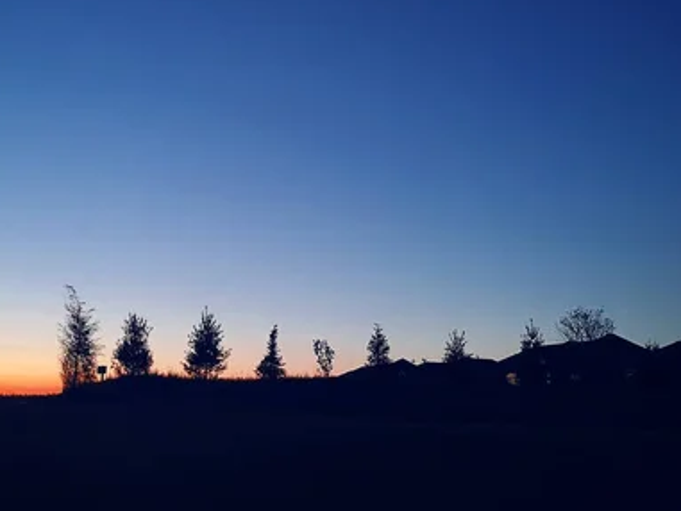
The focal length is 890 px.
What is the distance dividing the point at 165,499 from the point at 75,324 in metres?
37.3

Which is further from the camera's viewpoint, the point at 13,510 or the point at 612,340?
the point at 612,340

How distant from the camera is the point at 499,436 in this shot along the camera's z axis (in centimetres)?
2211

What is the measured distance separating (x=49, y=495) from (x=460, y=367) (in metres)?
46.6

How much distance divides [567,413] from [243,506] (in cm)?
1616

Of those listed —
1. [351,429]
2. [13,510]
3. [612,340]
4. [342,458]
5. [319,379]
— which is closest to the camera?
[13,510]

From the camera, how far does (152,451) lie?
21256 mm

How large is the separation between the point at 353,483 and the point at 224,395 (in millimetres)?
20090

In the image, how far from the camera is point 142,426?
25.5 meters

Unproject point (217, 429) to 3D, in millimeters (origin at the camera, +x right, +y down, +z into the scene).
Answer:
(-3445, 4873, 24494)

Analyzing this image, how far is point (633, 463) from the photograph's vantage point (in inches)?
766

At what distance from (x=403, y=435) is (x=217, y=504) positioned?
688 cm

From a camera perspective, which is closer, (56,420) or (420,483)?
(420,483)

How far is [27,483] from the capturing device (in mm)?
18307

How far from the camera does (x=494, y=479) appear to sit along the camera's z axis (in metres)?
18.3

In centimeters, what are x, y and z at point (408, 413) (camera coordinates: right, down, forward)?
(236, 555, 3108)

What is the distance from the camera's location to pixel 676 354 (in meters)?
61.9

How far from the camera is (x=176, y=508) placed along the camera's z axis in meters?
16.7

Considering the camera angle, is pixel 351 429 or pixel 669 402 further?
pixel 669 402

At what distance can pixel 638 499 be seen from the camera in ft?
55.8

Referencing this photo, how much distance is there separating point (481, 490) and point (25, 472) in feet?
32.2

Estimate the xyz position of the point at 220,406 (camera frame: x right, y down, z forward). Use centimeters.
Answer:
(-461, 582, 3376)

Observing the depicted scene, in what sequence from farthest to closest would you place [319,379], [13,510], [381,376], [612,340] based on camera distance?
[612,340] > [381,376] > [319,379] > [13,510]
